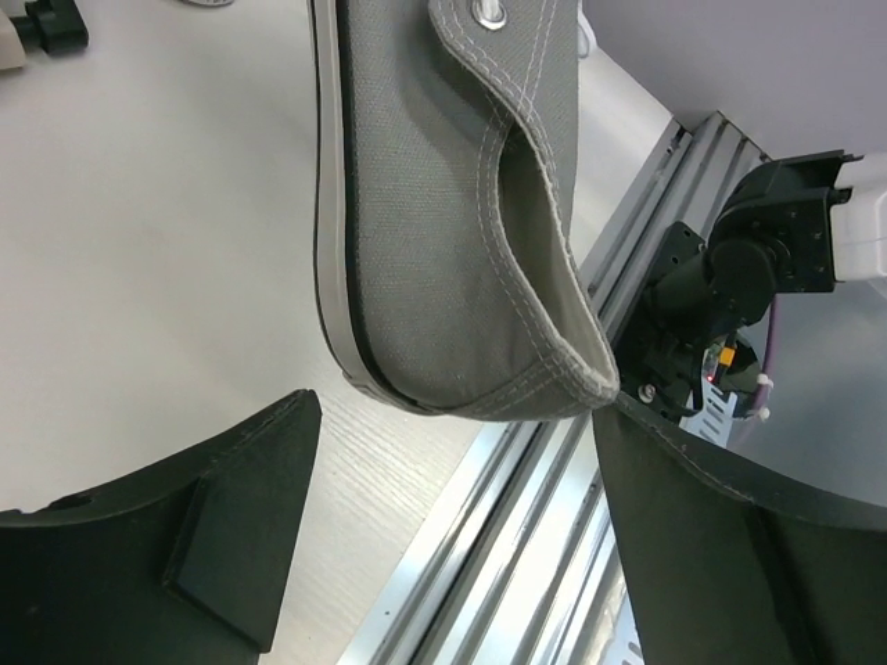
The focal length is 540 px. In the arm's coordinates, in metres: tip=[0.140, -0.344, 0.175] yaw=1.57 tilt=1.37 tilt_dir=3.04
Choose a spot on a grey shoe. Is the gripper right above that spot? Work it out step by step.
Grey shoe: pixel (458, 312)
Spot straight below the gripper: (453, 402)
Error right in the picture: about -0.010 m
Error up in the picture: about 0.013 m
Picture right, in the arm's axes = (cos(yaw), sin(yaw)) = (cos(1.57), sin(1.57)) = (0.001, 1.000)
Picture up, in the arm's axes = (-sin(yaw), cos(yaw)) = (-1.000, 0.001)
Move = error right * picture right + error up * picture up = -0.010 * (0.001, 1.000) + 0.013 * (-1.000, 0.001) = (-0.013, -0.010) m
Goal = tip + move = (0.140, -0.344) + (-0.013, -0.010) = (0.127, -0.354) m
Length of the move = sqrt((-0.013)^2 + (-0.010)^2) = 0.016 m
Lined up (within 0.02 m)? 0.016 < 0.02, so yes
